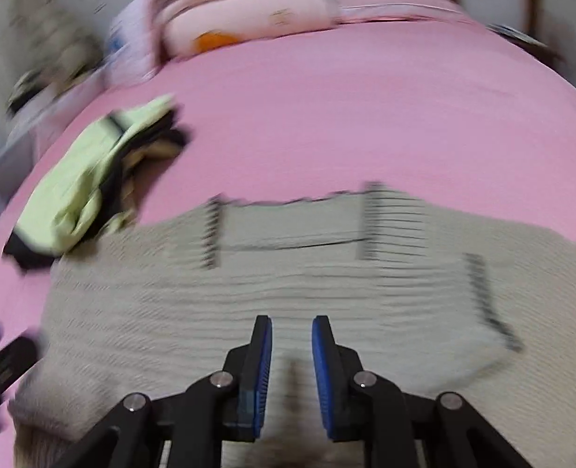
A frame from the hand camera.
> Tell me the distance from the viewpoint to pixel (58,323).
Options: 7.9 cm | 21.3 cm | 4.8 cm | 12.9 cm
21.3 cm
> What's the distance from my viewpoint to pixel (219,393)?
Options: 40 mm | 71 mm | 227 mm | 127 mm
71 mm
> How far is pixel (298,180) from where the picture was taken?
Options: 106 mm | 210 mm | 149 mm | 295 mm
295 mm
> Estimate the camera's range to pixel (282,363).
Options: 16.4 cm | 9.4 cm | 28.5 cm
16.4 cm
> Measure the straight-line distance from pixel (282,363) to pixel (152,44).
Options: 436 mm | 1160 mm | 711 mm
1160 mm
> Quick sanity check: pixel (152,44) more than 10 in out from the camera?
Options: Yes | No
Yes
